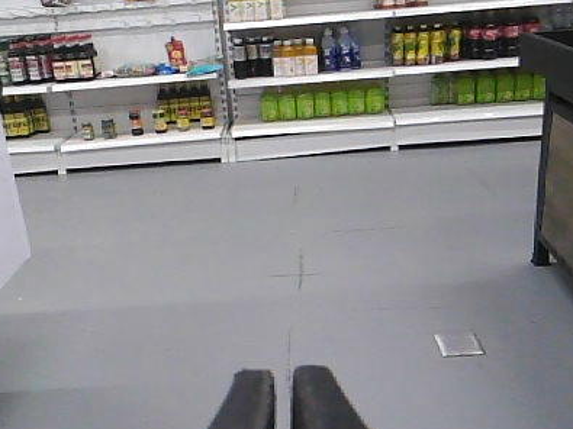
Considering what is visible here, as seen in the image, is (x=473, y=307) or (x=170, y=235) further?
(x=170, y=235)

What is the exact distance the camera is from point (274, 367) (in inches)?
76.04

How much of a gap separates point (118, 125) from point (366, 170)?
4.966ft

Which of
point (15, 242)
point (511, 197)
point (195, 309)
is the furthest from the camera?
point (511, 197)

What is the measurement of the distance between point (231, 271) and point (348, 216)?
68.2 centimetres

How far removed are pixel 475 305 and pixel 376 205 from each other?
3.329ft

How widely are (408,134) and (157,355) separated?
230.6cm

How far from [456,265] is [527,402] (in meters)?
0.821

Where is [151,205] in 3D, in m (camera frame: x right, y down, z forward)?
(-0.636, -0.043, 3.373)

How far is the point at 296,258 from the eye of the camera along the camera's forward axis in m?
2.633

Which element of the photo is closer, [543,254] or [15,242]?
[15,242]

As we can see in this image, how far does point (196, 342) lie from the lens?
2.089 meters

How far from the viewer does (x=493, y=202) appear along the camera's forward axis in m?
3.045

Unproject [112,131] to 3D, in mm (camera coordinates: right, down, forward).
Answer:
(-973, -464, 4022)

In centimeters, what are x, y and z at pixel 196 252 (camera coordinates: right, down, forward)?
(-34.9, 15.0, 276.4)

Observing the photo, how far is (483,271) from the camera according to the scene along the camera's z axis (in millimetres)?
2407

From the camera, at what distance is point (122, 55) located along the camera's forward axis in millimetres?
4170

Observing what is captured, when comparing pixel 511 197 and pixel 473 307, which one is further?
pixel 511 197

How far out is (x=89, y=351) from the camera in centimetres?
208.5

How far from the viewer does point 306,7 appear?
4.087 meters

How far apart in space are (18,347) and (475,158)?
96.06 inches

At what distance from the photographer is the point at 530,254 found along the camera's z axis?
2517 mm

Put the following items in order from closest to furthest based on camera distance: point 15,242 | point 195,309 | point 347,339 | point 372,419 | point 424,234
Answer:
point 372,419 < point 15,242 < point 347,339 < point 195,309 < point 424,234
